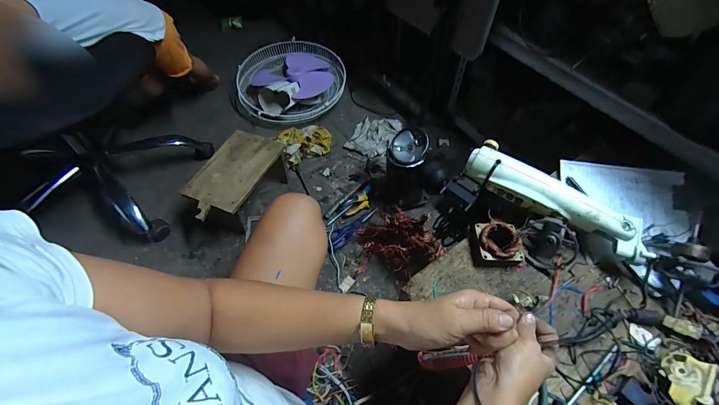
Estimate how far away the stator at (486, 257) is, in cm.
59.8
